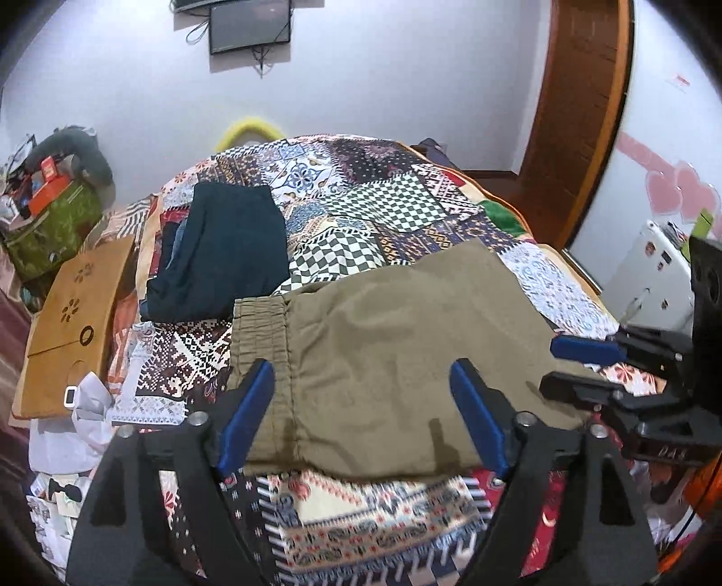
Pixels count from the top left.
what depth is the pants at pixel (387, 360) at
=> 21.6 centimeters
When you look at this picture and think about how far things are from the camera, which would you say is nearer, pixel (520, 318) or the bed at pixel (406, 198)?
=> Pixel (520, 318)
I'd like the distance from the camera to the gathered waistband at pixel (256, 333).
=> 22.9 centimeters
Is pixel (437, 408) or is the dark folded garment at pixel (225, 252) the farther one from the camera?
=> The dark folded garment at pixel (225, 252)
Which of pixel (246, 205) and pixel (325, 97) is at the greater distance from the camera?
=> Pixel (325, 97)
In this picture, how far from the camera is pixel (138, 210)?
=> 70.7 centimeters
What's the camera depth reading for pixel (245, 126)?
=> 119.9 centimeters
